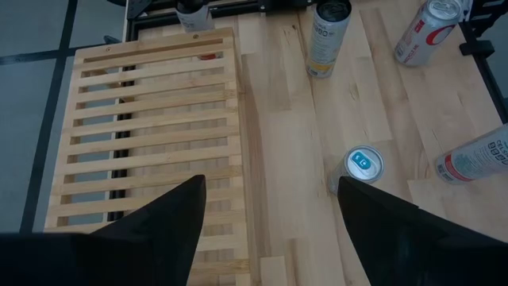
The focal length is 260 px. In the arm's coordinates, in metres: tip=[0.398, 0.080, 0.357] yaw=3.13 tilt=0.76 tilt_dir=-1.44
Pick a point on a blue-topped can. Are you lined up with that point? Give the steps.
Blue-topped can: at (360, 166)
Where the gripper would land, going straight down: (291, 239)
Offset right in the picture ≈ 0.097 m
Offset up in the picture ≈ 0.083 m
Picture right, in the arm's axes = (cos(yaw), sin(yaw)) = (cos(3.13), sin(3.13)) = (-1.000, 0.012)
Picture up, in the arm's axes = (-sin(yaw), cos(yaw)) = (-0.012, -1.000)
Move = offset right × picture right + offset up × picture up = 0.097 × (-1.000, 0.012) + 0.083 × (-0.012, -1.000) = (-0.098, -0.082) m
New position = tip + move = (0.398, 0.080) + (-0.098, -0.082) = (0.300, -0.002) m
Distance to move = √((-0.098)² + (-0.082)²) = 0.128 m
Lined up (within 0.02 m)? 0.128 ≥ 0.02, so no
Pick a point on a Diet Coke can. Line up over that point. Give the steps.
Diet Coke can: at (477, 160)
Where the gripper would land, going straight down: (291, 239)
Offset right in the picture ≈ 0.270 m
Offset up in the picture ≈ 0.099 m
Picture right, in the arm's axes = (cos(yaw), sin(yaw)) = (cos(3.13), sin(3.13)) = (-1.000, 0.012)
Picture up, in the arm's axes = (-sin(yaw), cos(yaw)) = (-0.012, -1.000)
Move = offset right × picture right + offset up × picture up = 0.270 × (-1.000, 0.012) + 0.099 × (-0.012, -1.000) = (-0.271, -0.096) m
New position = tip + move = (0.398, 0.080) + (-0.271, -0.096) = (0.127, -0.016) m
Distance to move = √((-0.271)² + (-0.096)²) = 0.288 m
Lined up already (within 0.02 m)? 0.288 ≥ 0.02, so no
